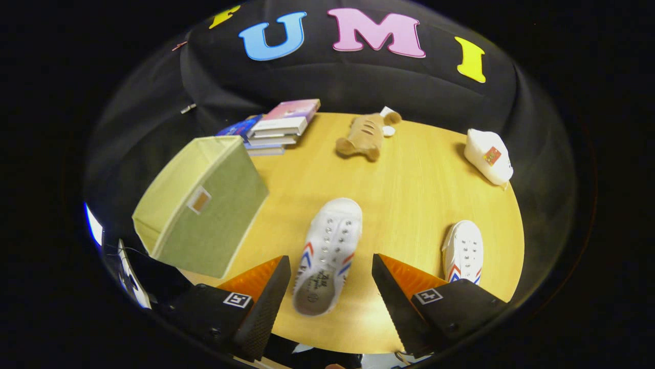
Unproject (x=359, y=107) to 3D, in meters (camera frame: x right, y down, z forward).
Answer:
(0.120, -0.415, 0.638)

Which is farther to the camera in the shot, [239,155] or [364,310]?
[239,155]

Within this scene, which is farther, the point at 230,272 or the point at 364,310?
the point at 230,272

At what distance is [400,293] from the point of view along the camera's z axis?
78 mm

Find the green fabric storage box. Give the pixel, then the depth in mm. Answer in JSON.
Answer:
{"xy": [205, 205], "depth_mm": 210}

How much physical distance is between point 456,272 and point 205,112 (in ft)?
4.527

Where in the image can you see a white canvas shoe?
(327,253)

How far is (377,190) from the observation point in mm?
354

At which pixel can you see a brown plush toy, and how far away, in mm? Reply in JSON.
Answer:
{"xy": [366, 136], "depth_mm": 404}

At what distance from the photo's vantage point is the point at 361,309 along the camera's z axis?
7.60 inches

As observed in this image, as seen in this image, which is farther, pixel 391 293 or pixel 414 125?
pixel 414 125

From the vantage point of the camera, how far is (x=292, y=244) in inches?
11.31

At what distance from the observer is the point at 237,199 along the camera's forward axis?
28.1cm

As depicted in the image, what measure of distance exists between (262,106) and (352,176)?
75.9 centimetres

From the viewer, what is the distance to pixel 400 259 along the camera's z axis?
24.8cm

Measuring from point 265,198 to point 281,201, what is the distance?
44mm

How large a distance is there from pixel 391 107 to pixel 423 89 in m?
0.176

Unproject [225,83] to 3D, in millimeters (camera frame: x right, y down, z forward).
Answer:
(-607, -706, 617)

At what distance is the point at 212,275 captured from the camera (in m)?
0.221

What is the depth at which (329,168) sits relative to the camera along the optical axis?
41.6 cm

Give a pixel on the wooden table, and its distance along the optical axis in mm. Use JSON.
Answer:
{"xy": [409, 168], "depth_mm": 389}
